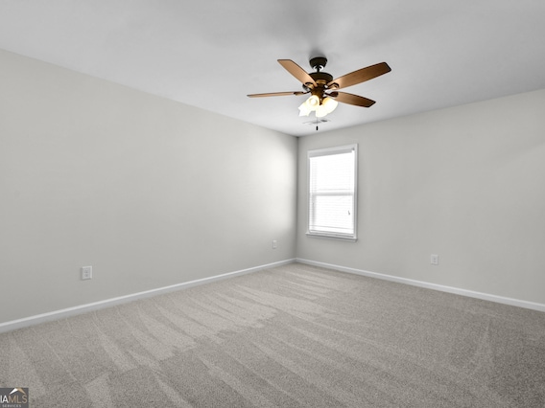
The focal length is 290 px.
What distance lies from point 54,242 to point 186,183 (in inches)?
58.5

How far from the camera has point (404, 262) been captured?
3.99 meters

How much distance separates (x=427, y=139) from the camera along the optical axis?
378 centimetres

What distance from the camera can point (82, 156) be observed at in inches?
110

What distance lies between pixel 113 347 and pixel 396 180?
378 cm

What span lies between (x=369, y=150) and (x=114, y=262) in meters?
3.66

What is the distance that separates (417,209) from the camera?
3.88 meters

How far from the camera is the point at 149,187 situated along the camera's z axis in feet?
10.8

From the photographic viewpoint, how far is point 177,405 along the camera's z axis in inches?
62.2

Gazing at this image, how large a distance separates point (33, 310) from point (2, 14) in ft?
7.56

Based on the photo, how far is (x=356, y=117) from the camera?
4.02m

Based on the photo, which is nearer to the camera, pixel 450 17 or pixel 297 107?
pixel 450 17

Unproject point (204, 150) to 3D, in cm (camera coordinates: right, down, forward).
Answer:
(-90, -71, 383)

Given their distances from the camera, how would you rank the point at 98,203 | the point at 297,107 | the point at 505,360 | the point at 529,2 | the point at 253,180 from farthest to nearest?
the point at 253,180 → the point at 297,107 → the point at 98,203 → the point at 505,360 → the point at 529,2

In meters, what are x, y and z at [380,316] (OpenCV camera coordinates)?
(1.06, 1.11, 2.82)

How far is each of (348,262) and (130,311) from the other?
311 cm

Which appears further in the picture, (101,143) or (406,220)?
(406,220)

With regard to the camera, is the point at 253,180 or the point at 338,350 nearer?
the point at 338,350

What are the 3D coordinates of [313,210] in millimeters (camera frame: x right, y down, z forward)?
(716, 108, 5042)

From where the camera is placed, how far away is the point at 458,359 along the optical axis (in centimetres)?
205

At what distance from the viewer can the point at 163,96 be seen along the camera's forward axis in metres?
3.34

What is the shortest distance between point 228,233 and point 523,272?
3528 millimetres

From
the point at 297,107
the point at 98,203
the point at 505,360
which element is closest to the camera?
the point at 505,360
